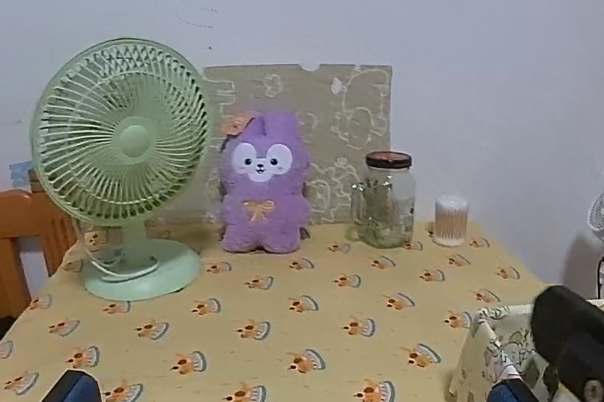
In a camera frame with z pointing forward, is the z-offset from the purple plush bunny to the green desk fan negative or positive? Negative.
If I'm looking into the lens and want the purple plush bunny moved next to the green desk fan, do I move it to my right or left? Right.
If the aim is to nudge the purple plush bunny so it ends up further from the green desk fan, should the gripper contact the purple plush bunny on its right or left side from the camera's perspective? Left.
